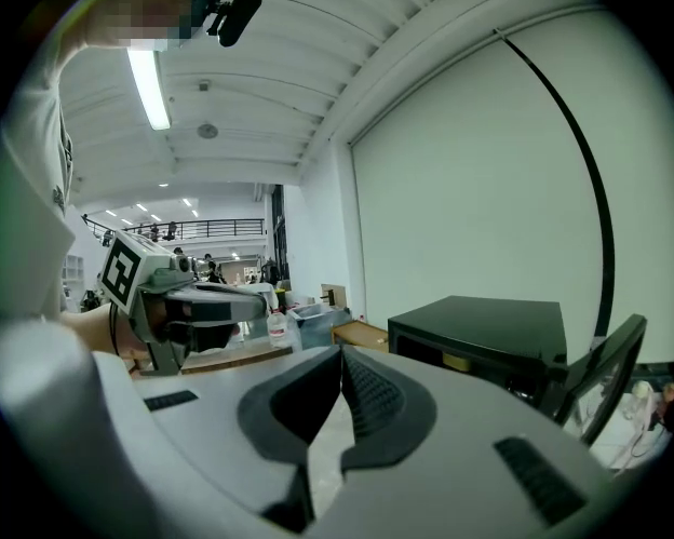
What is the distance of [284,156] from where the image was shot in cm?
213.3

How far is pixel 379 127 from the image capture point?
125.6 centimetres

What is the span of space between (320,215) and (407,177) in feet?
3.96

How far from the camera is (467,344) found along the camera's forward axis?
0.24 m

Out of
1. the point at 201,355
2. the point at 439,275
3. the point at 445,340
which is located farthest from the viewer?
the point at 201,355

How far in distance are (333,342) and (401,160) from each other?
171.3 cm

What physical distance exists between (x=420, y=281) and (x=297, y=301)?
2.31m

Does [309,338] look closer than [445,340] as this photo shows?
No

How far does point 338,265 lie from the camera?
1.76 metres

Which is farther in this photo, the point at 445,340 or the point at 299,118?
the point at 299,118

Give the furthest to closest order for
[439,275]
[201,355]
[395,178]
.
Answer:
[201,355]
[395,178]
[439,275]

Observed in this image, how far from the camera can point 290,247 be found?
138.06 inches

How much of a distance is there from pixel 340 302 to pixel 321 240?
2.760ft

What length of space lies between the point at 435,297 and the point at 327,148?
2008 millimetres

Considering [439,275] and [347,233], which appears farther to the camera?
[347,233]

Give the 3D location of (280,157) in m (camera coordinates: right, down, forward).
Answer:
(-0.869, -1.698, 2.125)

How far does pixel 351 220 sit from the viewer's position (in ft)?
5.39

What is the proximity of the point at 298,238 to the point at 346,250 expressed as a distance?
5.153 feet

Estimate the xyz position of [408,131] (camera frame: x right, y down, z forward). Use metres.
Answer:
(0.575, -1.124, 1.018)

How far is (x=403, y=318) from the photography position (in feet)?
1.39

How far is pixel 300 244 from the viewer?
2.85 m

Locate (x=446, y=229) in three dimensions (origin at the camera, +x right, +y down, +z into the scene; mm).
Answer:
(714, -261, 928)

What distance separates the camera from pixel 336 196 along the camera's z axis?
1669 mm
